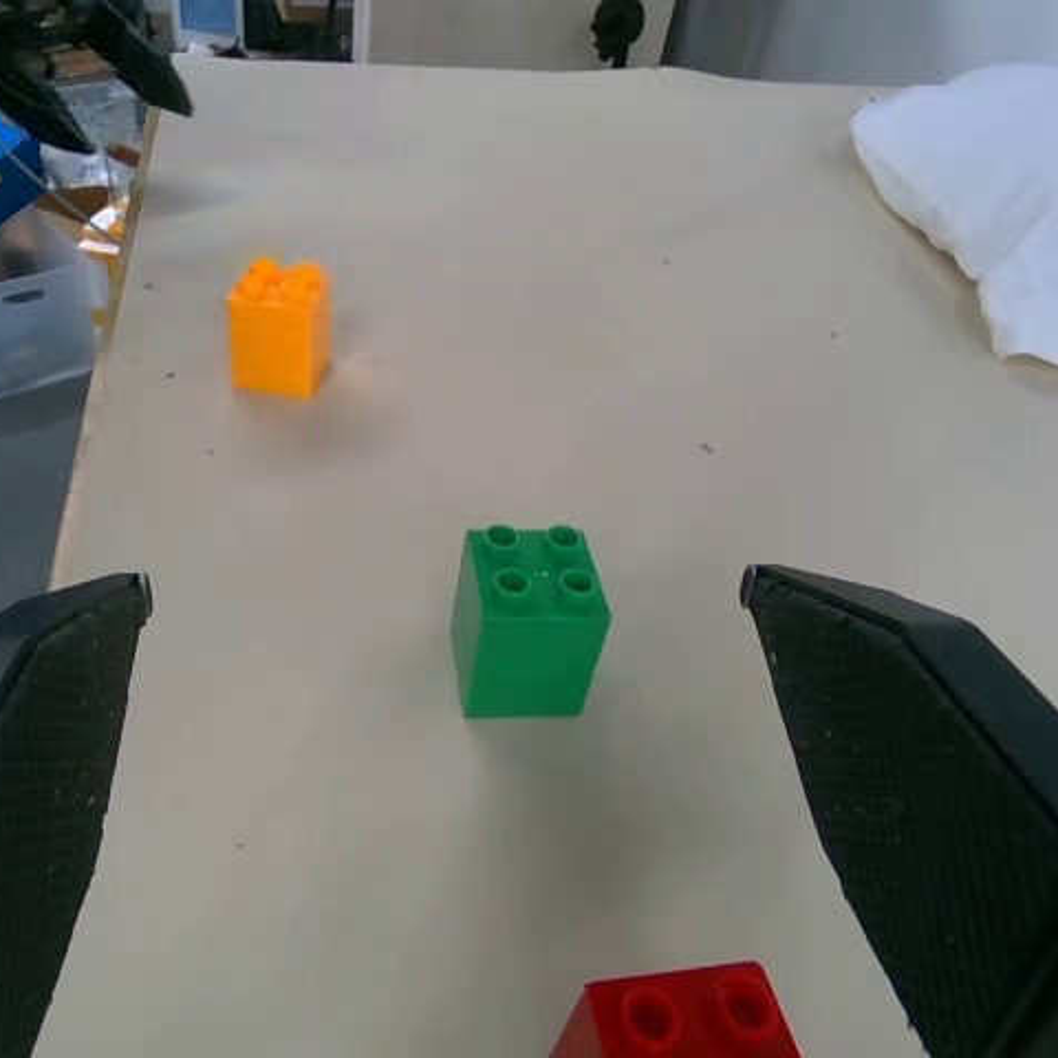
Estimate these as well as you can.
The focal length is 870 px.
- Is the claim 'the orange cube at pixel 281,314 is nearer the camera than the green cube at pixel 530,622' false?
(a) no
(b) yes
- b
- If the green cube at pixel 530,622 were shoved straight toward the red cube at pixel 717,1012, which way would it slide in the camera's view, right or left?
(a) left
(b) right
- b
- Is the red cube at pixel 717,1012 lost if only the left half of the frame is kept?
(a) no
(b) yes
- b
- If someone denied that the green cube at pixel 530,622 is nearer the camera than the red cube at pixel 717,1012, would they be right or wrong?
(a) wrong
(b) right
- b
- Imagine wiping the image blank with a sideways stroke beginning at the right border. Does the orange cube at pixel 281,314 vanish ahead of the centre point?
(a) yes
(b) no
- b
- Which way should the camera pan to push the orange cube at pixel 281,314 further from the centre of the view, right or left?
(a) right
(b) left
- a
